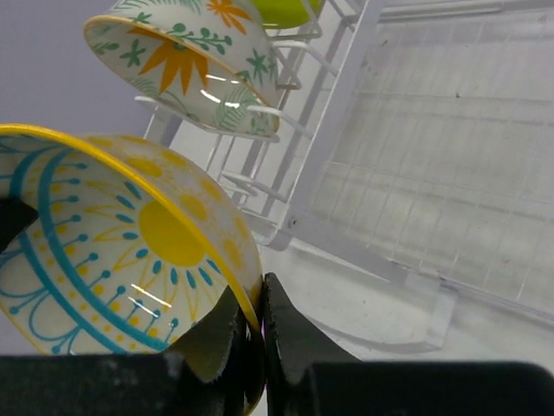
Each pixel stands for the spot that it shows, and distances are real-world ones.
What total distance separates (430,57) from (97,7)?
1.564 ft

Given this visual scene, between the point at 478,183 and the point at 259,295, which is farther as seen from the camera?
the point at 478,183

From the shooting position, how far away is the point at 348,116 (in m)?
0.514

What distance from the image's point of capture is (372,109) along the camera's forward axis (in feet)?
1.630

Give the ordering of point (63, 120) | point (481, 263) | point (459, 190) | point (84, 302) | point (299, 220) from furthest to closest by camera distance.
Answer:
point (63, 120)
point (459, 190)
point (481, 263)
point (299, 220)
point (84, 302)

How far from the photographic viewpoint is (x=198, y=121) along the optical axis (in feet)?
1.007

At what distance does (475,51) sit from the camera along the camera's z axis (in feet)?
1.454

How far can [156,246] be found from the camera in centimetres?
17.9

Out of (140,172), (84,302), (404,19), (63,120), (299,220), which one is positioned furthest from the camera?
(63,120)

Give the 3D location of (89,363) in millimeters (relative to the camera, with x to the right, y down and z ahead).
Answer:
(-15, 13, 33)

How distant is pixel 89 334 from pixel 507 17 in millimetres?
470

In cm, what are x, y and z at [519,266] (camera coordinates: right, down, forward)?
(20.4, 4.9, 36.1)

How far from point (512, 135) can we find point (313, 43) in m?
0.304

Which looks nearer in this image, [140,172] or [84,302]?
[140,172]

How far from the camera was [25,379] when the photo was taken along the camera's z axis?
3.2 cm

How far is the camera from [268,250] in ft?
1.715

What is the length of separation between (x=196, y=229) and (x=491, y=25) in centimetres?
45.3

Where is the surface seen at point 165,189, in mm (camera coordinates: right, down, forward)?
(-28, -5, 107)

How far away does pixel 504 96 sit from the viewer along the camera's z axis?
0.412m

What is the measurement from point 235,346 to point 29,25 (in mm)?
655

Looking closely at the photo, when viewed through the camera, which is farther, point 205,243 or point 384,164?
point 384,164

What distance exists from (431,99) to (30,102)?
1.794 ft

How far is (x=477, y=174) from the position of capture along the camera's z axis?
1.325 ft
